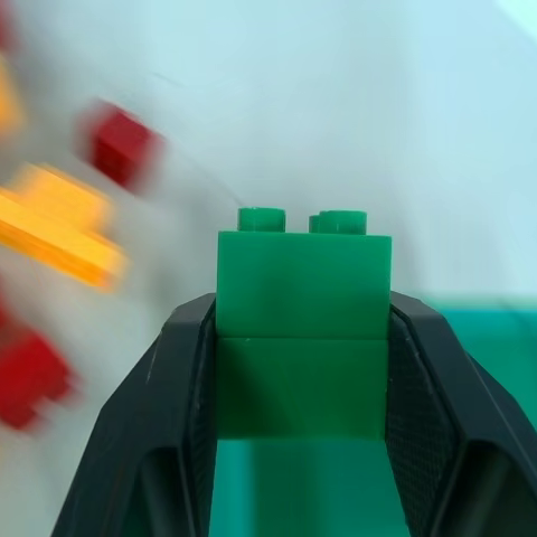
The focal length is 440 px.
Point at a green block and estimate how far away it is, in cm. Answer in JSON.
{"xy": [283, 388], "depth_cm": 8.0}
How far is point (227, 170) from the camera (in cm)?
23.0
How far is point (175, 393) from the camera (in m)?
0.063
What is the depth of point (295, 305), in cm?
8.0
